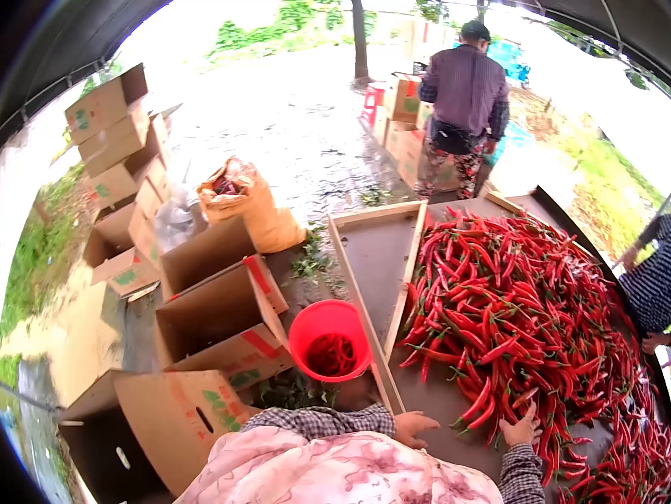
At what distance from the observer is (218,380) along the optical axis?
0.689m

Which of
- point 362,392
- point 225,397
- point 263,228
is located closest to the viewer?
point 225,397

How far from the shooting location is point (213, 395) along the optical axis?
0.606 m

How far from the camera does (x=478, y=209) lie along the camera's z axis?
0.938 metres

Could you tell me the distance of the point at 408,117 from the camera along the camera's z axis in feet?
5.929

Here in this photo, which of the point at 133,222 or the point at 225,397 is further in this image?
the point at 133,222

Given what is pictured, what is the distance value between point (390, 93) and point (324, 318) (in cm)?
179.5

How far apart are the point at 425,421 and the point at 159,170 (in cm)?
228.0

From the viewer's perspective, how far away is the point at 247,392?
1.148 m

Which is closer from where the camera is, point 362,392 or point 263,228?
point 362,392

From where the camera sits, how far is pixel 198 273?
3.478 feet

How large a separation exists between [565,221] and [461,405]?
3.582 feet

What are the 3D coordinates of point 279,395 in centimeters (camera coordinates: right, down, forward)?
(-28.6, 69.1, 109.9)

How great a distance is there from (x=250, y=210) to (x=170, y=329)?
2.305 feet

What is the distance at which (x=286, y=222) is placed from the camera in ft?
4.788

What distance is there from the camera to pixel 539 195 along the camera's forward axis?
1026 millimetres

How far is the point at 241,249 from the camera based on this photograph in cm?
106.4

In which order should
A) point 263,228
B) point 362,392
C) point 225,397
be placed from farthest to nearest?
point 263,228, point 362,392, point 225,397

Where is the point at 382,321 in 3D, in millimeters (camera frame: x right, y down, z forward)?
(123, 185, 664)

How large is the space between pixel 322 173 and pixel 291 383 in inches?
65.69

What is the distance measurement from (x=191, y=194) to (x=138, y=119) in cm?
72.4

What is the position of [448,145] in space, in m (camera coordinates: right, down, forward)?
(0.578, -0.565, 1.174)
